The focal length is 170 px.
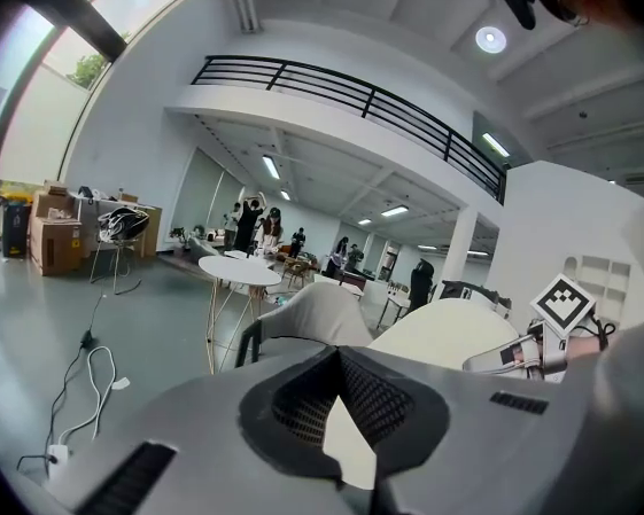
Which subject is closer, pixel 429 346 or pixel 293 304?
pixel 429 346

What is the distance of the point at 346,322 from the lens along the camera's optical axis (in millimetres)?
726

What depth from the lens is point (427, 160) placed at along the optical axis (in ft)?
6.82

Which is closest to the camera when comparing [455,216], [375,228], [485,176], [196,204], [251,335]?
[251,335]

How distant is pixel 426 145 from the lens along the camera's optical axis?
2265 mm

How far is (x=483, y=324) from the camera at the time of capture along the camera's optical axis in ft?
0.64

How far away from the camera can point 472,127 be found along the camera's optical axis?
91.47 inches

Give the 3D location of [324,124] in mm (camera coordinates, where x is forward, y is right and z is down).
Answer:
(1968, 4, -1749)

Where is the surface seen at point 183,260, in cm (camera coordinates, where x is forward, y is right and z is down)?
(311.6, -288.4, 5.3)

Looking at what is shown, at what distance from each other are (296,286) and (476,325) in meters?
4.23

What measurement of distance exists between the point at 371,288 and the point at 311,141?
3.84m

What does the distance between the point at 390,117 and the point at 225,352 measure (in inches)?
140.63

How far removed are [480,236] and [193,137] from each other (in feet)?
23.82

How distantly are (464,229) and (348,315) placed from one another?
2760mm

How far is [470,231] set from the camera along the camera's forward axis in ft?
7.42

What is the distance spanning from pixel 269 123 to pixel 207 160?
2652 mm

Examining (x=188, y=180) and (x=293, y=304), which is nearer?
(x=293, y=304)

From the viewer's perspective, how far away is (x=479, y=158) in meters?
2.34

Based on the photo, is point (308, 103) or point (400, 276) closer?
point (308, 103)

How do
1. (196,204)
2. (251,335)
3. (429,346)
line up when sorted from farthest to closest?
1. (196,204)
2. (251,335)
3. (429,346)

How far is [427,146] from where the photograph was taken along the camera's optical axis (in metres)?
2.27

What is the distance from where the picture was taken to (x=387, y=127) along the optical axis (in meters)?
2.22

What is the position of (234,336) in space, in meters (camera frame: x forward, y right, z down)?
(1.327, -0.751, 0.667)
